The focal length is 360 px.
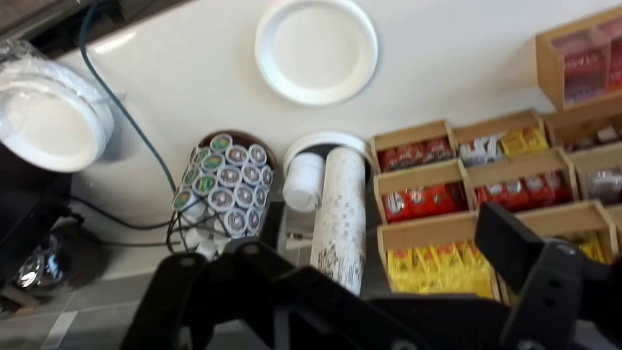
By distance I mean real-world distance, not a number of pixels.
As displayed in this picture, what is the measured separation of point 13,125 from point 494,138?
985mm

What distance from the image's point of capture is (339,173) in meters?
0.742

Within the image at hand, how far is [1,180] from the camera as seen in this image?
0.830 metres

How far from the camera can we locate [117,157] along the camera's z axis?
89.6cm

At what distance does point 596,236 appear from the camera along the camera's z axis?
53.1 centimetres

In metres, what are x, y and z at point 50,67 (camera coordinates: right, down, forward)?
(-0.503, -0.208, 0.682)

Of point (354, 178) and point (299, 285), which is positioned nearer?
point (299, 285)

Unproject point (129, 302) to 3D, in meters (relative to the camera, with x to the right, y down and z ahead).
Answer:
(-0.533, 0.367, 1.036)

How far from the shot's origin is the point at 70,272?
109.3cm

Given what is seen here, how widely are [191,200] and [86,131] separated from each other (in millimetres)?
308

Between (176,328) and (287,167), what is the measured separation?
2.433 feet

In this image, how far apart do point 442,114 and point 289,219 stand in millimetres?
443

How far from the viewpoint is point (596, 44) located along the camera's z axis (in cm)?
52.3

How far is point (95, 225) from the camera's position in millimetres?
1103

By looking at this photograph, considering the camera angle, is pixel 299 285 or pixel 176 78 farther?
pixel 176 78

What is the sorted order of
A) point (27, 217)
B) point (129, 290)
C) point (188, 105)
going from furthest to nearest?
point (129, 290) → point (27, 217) → point (188, 105)

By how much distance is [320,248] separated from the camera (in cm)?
62.9

